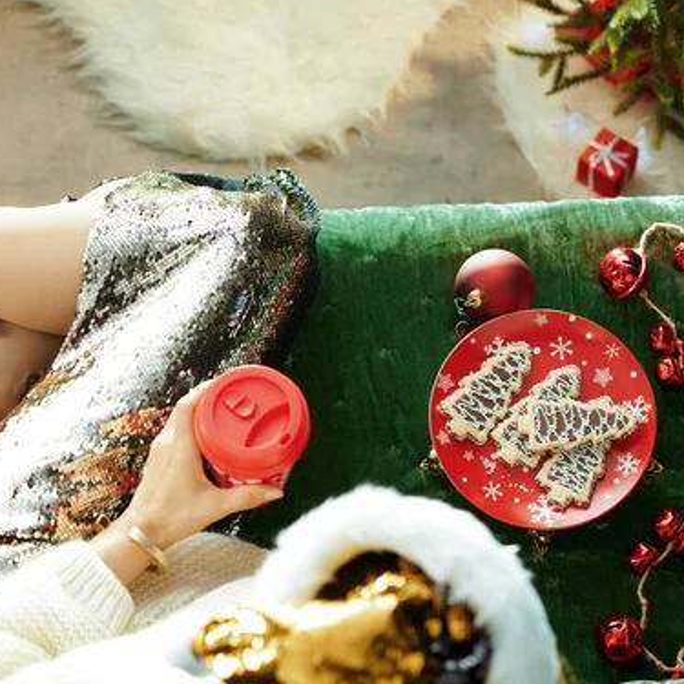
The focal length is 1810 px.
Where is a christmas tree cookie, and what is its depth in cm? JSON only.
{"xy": [575, 424], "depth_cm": 168.0}
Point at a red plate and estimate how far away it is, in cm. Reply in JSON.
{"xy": [546, 358], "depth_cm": 171.5}
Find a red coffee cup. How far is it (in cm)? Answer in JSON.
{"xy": [252, 427], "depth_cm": 144.8}
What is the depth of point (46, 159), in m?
2.259
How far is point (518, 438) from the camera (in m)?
1.685
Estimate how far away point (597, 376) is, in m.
1.700
